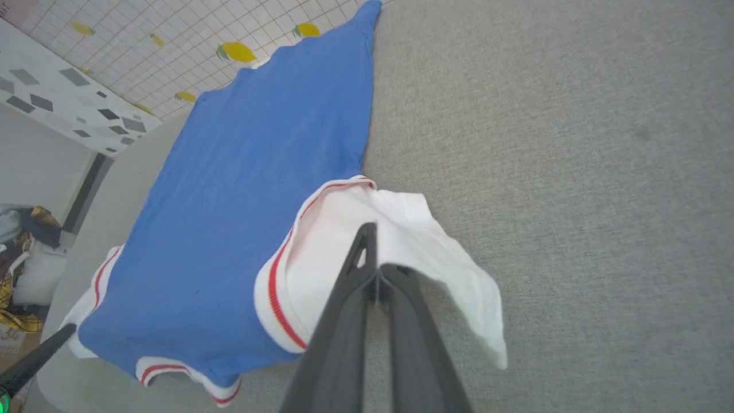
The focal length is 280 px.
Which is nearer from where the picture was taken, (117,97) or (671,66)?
(671,66)

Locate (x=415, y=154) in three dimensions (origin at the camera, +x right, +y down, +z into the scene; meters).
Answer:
(0.041, -0.042, 0.241)

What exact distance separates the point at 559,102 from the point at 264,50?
38.98 inches

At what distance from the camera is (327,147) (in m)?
0.260

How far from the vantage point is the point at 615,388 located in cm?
13.9

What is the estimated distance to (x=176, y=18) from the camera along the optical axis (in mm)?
843

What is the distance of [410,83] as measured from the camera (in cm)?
27.9

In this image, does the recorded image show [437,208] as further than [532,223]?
Yes

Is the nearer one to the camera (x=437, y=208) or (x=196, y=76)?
(x=437, y=208)

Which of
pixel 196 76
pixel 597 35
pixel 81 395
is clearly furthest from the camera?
pixel 196 76

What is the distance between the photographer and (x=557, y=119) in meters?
0.201

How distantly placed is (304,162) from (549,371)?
23.6 centimetres

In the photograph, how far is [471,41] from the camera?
0.270 metres

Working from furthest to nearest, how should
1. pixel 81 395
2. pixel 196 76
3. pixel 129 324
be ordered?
1. pixel 196 76
2. pixel 81 395
3. pixel 129 324

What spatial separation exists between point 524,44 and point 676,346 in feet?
0.774

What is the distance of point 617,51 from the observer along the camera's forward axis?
202 mm

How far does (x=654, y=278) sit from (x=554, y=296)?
0.051m

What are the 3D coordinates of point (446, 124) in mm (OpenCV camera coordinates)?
(67, -67, 240)

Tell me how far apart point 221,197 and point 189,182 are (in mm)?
90

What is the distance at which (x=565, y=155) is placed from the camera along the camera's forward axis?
18.9 cm

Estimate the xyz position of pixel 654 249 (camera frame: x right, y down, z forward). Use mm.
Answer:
(161, 26, 153)

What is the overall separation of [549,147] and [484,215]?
0.065 metres

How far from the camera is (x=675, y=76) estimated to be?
7.05 inches
